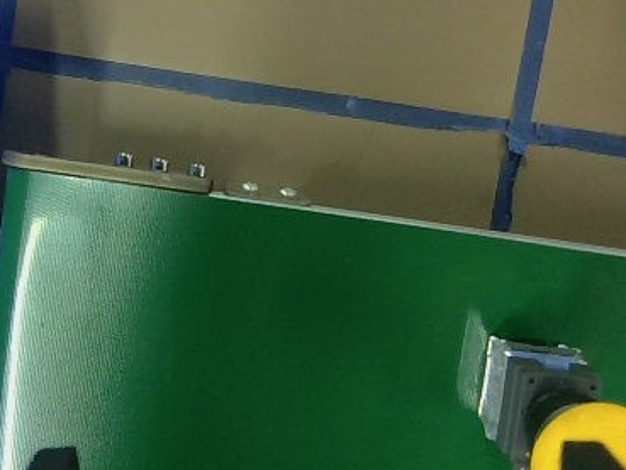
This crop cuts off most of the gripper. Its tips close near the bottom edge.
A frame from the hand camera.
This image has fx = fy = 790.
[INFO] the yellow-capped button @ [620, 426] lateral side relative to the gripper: Right.
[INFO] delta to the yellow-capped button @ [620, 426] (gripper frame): Right: 9.9 cm, then down: 2.5 cm, then forward: 7.7 cm.
